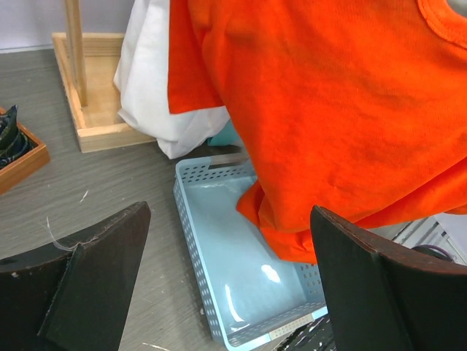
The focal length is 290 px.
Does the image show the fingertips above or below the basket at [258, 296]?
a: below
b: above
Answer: b
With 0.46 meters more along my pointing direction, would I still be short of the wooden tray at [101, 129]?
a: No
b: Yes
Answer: a
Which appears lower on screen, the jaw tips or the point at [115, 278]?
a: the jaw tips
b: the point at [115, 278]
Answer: b
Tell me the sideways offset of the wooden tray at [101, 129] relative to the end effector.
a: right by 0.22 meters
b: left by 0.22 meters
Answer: b
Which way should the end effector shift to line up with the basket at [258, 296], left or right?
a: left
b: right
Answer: b
